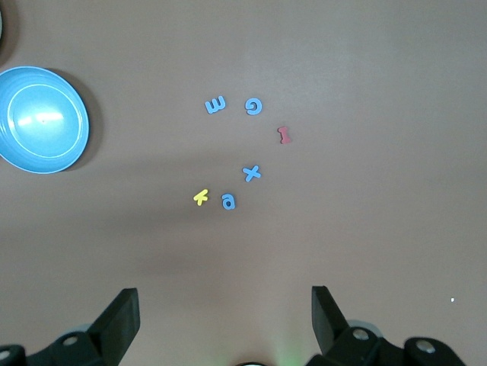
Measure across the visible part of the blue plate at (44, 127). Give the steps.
True span: about 19.4 cm
Edge pixels: (44, 69), (44, 173)
Apparent span = 173 - 69 = 104 px
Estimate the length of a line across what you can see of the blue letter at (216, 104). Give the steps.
True span: about 3.7 cm
Edge pixels: (206, 109), (223, 101)
Apparent span = sqrt((223 - 206)^2 + (109 - 101)^2) = 19 px
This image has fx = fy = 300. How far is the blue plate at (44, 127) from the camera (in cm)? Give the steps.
Distance from the camera = focal length * true span / apparent span = 300 * 19.4 / 104 = 56.0 cm
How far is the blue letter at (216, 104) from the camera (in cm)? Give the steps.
Distance from the camera = focal length * true span / apparent span = 300 * 3.7 / 19 = 58.4 cm
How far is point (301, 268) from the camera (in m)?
0.647
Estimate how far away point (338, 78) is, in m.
0.559
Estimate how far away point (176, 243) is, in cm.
63.3
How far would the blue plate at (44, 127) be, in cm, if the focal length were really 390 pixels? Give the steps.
Distance from the camera = focal length * true span / apparent span = 390 * 19.4 / 104 = 72.7 cm
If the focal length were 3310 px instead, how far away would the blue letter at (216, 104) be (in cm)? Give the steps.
Distance from the camera = focal length * true span / apparent span = 3310 * 3.7 / 19 = 644.6 cm
